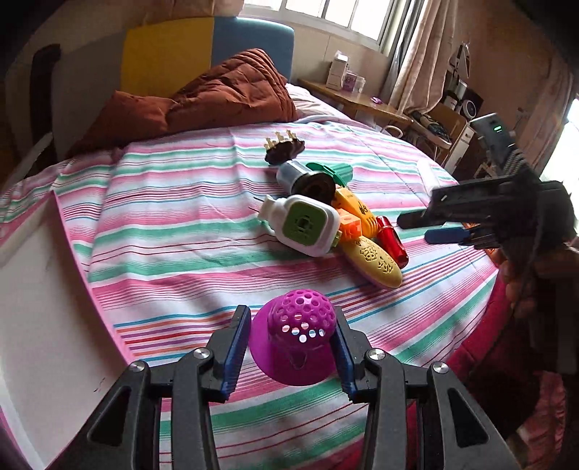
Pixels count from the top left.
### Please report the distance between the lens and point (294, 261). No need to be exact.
about 21 cm

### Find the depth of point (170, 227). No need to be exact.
about 21 cm

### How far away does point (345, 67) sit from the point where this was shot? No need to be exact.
about 81 cm

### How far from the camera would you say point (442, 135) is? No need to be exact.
about 123 cm

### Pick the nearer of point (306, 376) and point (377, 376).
point (377, 376)

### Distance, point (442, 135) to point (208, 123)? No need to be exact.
about 173 cm

